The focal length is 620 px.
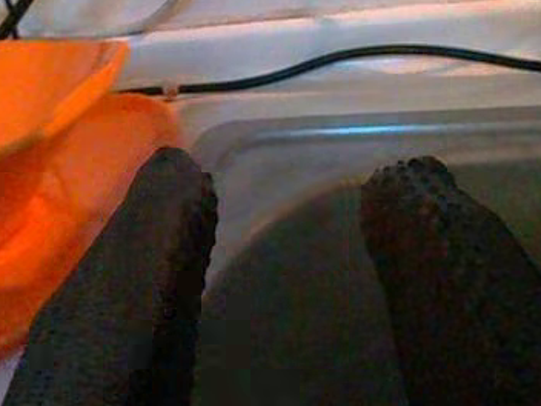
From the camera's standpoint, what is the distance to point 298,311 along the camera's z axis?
25.3 centimetres

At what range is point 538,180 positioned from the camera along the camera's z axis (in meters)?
0.269

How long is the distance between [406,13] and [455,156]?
10.8 cm

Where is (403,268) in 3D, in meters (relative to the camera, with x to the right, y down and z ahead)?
(0.019, 0.009, 0.088)

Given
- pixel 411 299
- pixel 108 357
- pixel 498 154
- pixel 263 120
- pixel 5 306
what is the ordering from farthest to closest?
1. pixel 263 120
2. pixel 498 154
3. pixel 5 306
4. pixel 411 299
5. pixel 108 357

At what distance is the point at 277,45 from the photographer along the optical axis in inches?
14.10

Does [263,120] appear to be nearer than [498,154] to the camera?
No

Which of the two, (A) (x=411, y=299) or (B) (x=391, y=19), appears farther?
(B) (x=391, y=19)

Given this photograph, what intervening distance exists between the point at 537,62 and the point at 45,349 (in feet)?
1.035

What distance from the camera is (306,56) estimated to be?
0.356m

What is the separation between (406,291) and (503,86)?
26.1 centimetres

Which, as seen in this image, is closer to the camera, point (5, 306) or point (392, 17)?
point (5, 306)

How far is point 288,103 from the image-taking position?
0.337 m

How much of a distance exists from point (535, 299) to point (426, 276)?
15 millimetres

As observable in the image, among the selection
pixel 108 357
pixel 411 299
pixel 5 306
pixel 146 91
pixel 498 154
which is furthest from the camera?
pixel 146 91

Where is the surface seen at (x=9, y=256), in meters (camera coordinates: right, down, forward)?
(-0.101, 0.020, 0.237)

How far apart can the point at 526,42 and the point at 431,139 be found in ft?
0.299

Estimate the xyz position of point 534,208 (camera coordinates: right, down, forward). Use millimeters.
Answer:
(115, 2, 274)

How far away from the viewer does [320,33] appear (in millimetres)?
352

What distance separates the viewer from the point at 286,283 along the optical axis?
0.248 metres

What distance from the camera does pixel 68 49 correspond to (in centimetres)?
28.0

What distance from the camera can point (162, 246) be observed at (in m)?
0.073
